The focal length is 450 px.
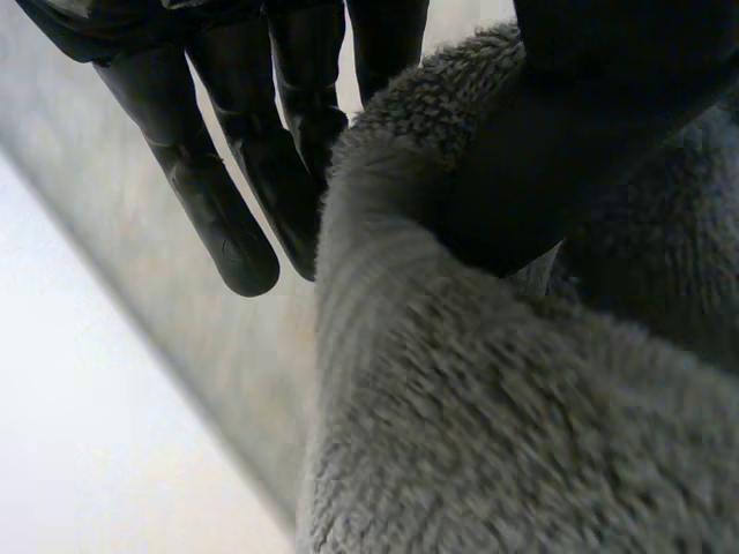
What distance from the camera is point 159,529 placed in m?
0.46

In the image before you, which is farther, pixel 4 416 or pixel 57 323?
pixel 57 323

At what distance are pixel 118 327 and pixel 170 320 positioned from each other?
0.218 ft

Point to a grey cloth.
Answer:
(485,439)

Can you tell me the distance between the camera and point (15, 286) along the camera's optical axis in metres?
0.53

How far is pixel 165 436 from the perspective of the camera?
54.0 centimetres

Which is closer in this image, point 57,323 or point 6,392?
point 6,392

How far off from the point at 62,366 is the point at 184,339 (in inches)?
6.31

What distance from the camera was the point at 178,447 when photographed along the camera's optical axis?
1.775 feet

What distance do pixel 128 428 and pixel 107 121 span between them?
1.491 feet

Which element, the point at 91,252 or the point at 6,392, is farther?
the point at 91,252

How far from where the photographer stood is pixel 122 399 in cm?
52.6

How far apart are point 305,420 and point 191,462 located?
0.491 ft

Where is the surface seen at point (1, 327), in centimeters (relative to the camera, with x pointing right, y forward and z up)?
(-39.1, 47.6, -4.9)

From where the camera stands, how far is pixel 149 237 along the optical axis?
656 mm

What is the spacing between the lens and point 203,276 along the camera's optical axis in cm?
64.2

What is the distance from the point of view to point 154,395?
57.4 centimetres

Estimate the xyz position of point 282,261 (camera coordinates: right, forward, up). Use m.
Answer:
(-0.122, 0.626, 0.027)

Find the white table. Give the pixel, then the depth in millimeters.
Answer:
(71,451), 448 millimeters
